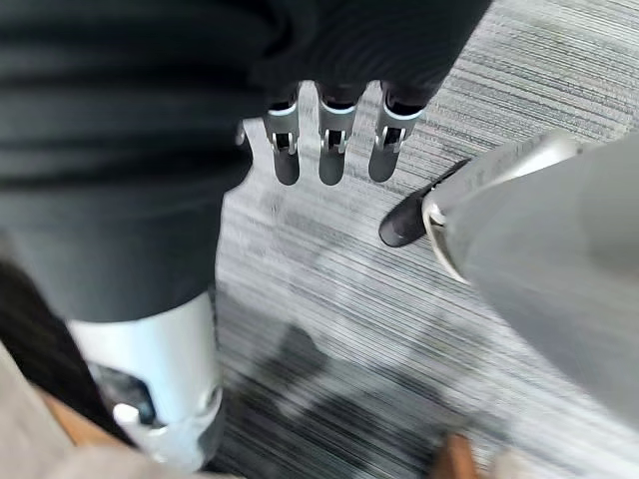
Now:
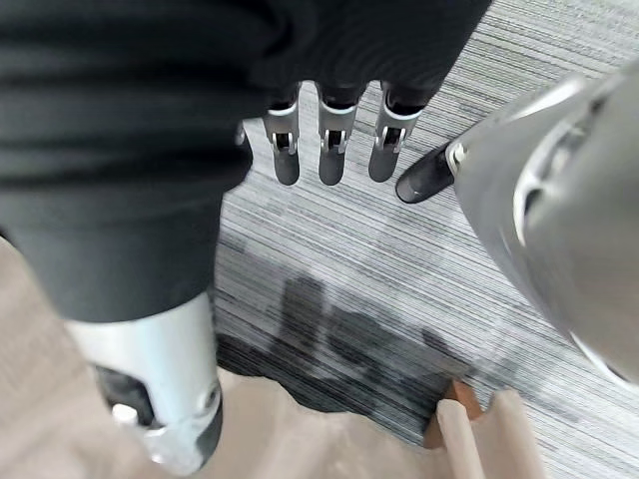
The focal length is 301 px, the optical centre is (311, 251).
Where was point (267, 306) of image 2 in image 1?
[250, 351]
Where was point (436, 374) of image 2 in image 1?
[432, 426]
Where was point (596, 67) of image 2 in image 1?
[588, 107]
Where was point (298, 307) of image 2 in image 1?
[283, 354]
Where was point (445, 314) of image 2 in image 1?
[438, 364]
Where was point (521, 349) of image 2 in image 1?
[520, 401]
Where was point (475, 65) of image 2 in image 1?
[459, 105]
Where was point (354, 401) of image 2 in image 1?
[349, 454]
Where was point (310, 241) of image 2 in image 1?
[294, 285]
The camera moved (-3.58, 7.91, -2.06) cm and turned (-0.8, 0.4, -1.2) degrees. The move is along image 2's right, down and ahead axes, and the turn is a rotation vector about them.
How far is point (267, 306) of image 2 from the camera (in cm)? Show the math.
In image 1: (250, 351)
Lens distortion: small
Corrected for the turn = (250, 351) rotated by (0.8, -0.4, 1.2) degrees = (246, 345)
Disparity in y = 345 - 306 = 39 px
Pixels from centre = 345 - 251 = 94 px
Depth = (focal length * move down - pixels from centre * move ahead) / disparity = (301 * 7.91 - 94 * (-2.06)) / 39 = (2380.91 - (-193.64)) / 39 = 2574.55 / 39 = 66.0 cm
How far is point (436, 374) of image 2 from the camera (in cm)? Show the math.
In image 1: (432, 426)
Lens distortion: small
Corrected for the turn = (432, 426) rotated by (0.8, -0.4, 1.2) degrees = (425, 422)
Disparity in y = 422 - 374 = 48 px
Pixels from centre = 422 - 251 = 171 px
Depth = (focal length * move down - pixels from centre * move ahead) / disparity = (301 * 7.91 - 171 * (-2.06)) / 48 = (2380.91 - (-352.26)) / 48 = 2733.17 / 48 = 56.9 cm
